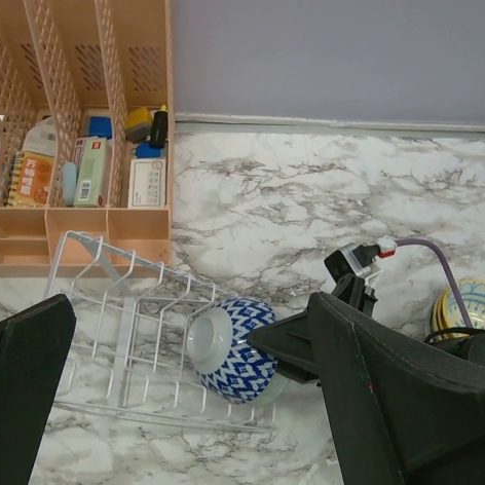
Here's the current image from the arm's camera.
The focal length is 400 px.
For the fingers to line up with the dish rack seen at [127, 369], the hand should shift 10.0 cm left.
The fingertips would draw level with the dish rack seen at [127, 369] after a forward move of 14.0 cm.
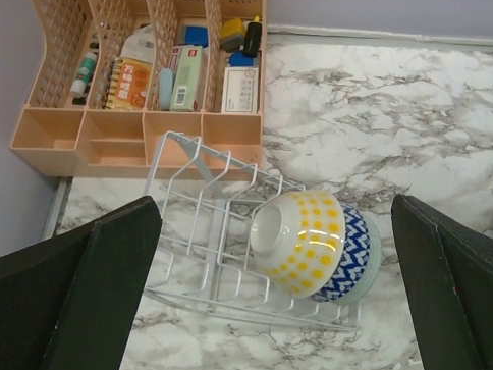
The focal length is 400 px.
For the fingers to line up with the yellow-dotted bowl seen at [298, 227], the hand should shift 1.2 cm right.
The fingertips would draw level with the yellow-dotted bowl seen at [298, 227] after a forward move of 11.2 cm.
